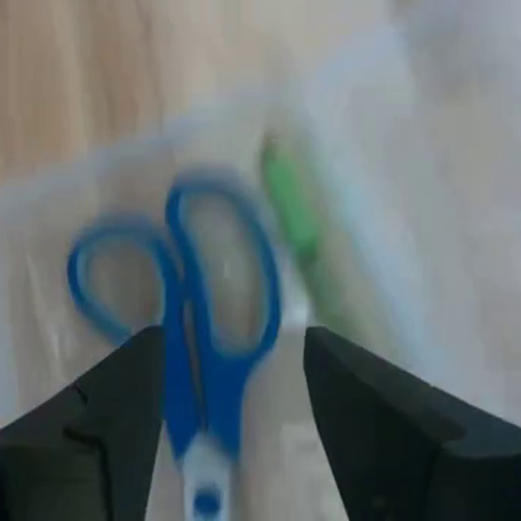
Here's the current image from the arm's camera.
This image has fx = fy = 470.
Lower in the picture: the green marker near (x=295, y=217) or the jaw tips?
the jaw tips
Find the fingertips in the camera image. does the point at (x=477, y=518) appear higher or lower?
lower
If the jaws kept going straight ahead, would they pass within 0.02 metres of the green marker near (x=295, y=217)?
no
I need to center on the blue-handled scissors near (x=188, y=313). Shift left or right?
left
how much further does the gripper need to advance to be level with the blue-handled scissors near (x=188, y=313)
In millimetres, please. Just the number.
63
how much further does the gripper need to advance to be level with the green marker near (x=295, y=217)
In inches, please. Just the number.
3
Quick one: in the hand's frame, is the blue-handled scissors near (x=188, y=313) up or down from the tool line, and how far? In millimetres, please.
down: 23
